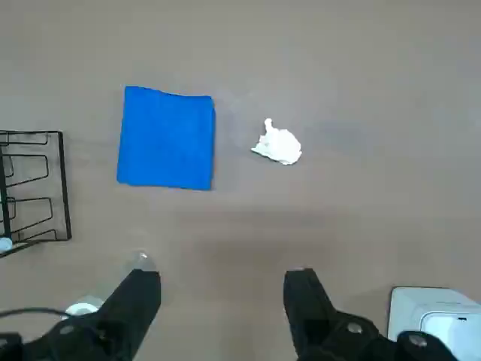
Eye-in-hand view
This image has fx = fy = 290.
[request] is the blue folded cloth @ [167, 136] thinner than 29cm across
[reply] Yes
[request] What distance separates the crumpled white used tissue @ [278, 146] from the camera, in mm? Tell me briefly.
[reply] In this image, the depth of the crumpled white used tissue @ [278, 146] is roughly 572mm.
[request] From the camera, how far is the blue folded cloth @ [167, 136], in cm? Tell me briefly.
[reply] Measured from the camera, the blue folded cloth @ [167, 136] is 56.3cm away.
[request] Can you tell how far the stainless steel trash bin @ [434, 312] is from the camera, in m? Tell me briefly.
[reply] The depth of the stainless steel trash bin @ [434, 312] is 0.504m.
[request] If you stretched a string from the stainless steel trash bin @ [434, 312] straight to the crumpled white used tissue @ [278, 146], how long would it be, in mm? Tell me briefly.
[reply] From the stainless steel trash bin @ [434, 312] to the crumpled white used tissue @ [278, 146] it is 406mm.
